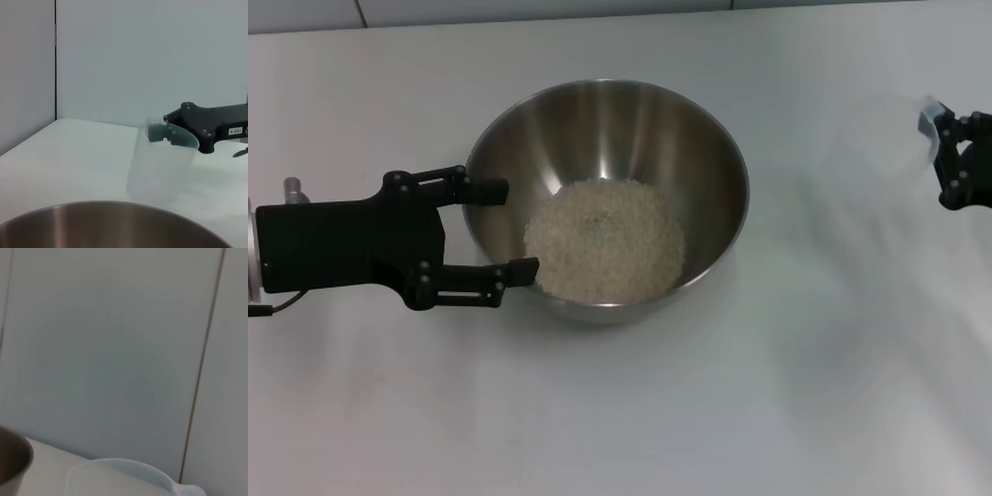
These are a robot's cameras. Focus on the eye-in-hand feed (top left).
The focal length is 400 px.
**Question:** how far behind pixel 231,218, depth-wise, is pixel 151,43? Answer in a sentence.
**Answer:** Pixel 151,43 is farther by 0.264 m.

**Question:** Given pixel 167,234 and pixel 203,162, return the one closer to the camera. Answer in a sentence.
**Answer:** Pixel 167,234 is closest.

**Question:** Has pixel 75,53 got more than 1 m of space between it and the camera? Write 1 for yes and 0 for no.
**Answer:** 0

